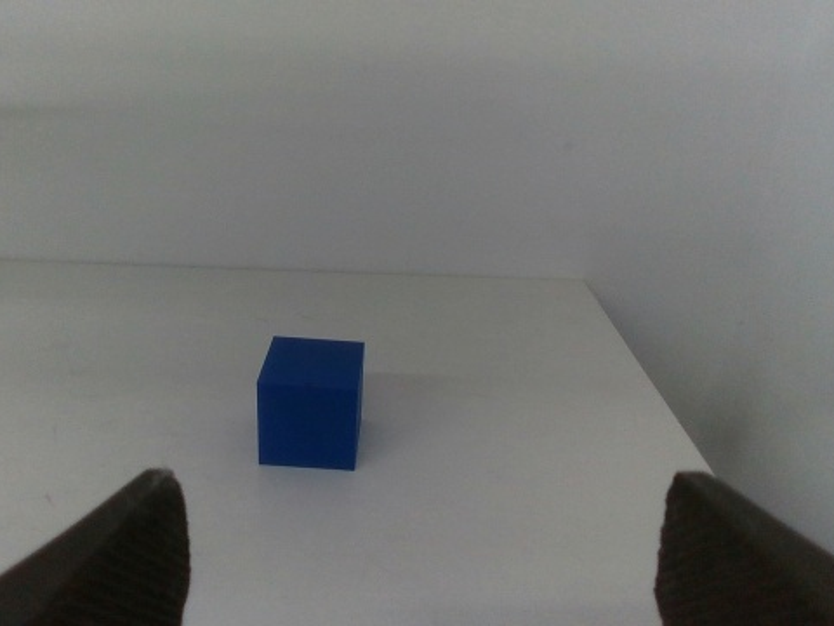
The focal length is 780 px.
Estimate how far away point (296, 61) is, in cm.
59.2
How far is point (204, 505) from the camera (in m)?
0.383
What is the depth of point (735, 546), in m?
0.096
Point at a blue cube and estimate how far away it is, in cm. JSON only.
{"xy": [310, 404], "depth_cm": 39.6}
